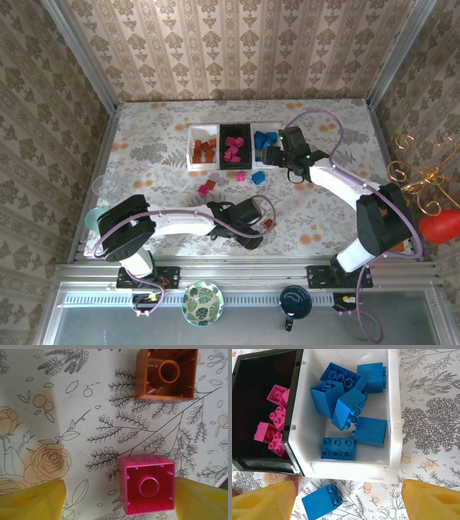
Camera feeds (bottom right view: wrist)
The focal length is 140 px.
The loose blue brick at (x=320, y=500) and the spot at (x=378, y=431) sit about 115 mm from each other.
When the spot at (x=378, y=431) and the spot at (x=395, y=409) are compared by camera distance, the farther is the spot at (x=378, y=431).
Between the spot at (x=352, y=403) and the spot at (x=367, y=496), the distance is 130 mm.
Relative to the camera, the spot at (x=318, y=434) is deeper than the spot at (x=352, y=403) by 44 mm.
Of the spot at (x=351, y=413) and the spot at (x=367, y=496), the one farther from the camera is the spot at (x=367, y=496).
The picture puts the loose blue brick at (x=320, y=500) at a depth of 178 mm.
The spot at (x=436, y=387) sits 208 mm from the camera.
